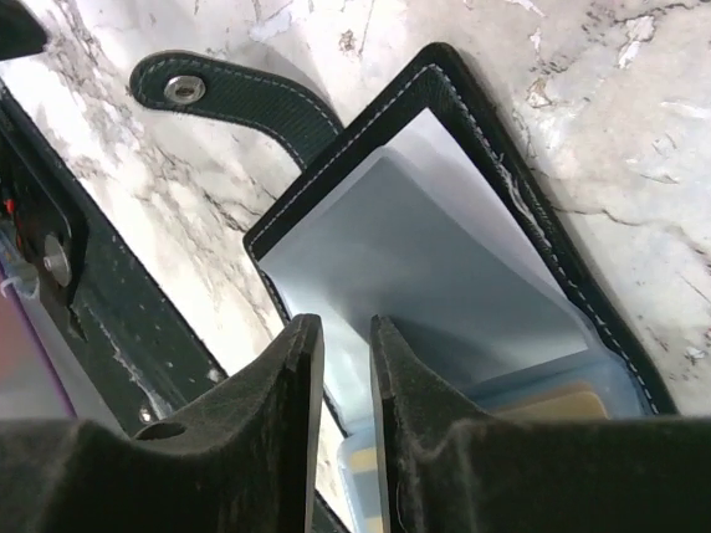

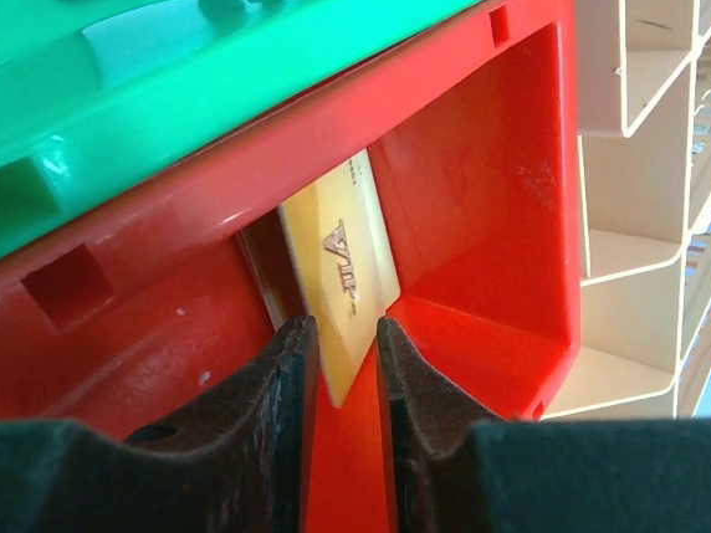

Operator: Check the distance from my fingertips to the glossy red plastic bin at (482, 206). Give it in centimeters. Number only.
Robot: 5.6
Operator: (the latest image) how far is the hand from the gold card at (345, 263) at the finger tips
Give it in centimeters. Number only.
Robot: 3.6
